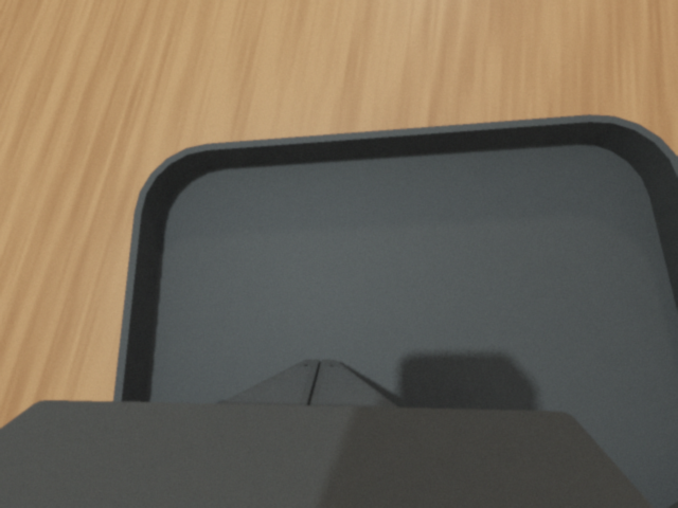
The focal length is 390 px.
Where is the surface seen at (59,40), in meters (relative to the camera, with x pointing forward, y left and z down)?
(0.185, 0.134, -0.103)

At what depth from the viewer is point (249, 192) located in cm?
15.3

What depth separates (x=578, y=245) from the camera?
0.445 ft

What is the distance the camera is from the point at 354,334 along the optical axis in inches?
5.33

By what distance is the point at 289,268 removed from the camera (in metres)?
0.14

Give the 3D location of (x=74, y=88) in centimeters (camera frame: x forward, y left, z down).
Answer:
(17.7, 12.2, -7.6)

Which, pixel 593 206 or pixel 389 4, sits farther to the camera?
pixel 389 4

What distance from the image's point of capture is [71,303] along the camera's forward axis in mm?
152

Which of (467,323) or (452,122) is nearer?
(467,323)

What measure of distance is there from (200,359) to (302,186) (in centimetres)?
7.4

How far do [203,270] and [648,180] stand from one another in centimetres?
16.4

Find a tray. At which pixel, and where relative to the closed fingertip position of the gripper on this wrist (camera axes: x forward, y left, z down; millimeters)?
(423, 274), offset (10, -36, -35)

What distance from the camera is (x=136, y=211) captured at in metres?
0.14

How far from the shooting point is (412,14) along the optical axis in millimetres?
170

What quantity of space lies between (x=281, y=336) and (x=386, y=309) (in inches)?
1.52

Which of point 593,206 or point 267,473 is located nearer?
point 267,473

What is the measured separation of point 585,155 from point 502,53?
0.06m

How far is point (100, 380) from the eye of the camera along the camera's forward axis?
143mm
